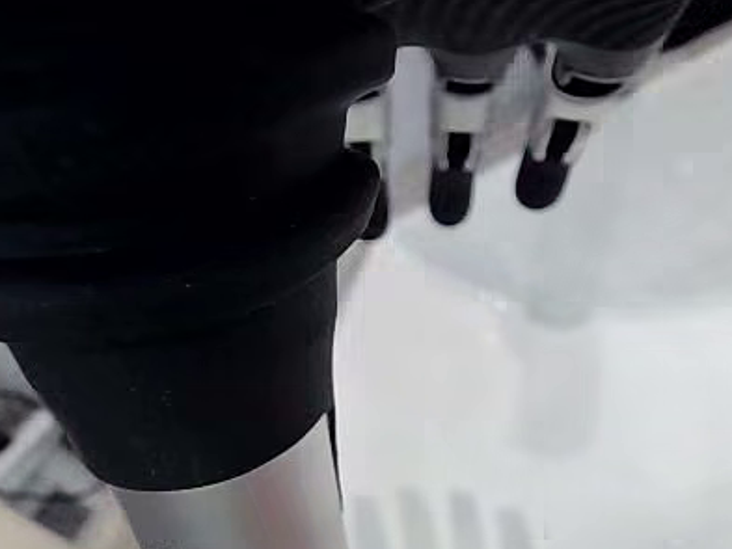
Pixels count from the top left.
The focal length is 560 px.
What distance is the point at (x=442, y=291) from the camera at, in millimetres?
396 millimetres.
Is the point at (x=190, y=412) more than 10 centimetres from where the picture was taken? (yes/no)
No.
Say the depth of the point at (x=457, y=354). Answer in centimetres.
Somewhere near 38.0 centimetres.
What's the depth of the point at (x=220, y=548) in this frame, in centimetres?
Roughly 7.4 centimetres.
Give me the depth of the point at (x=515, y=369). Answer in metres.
The point at (x=515, y=369) sits about 0.367 metres away.
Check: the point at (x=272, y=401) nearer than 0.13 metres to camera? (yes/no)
Yes.
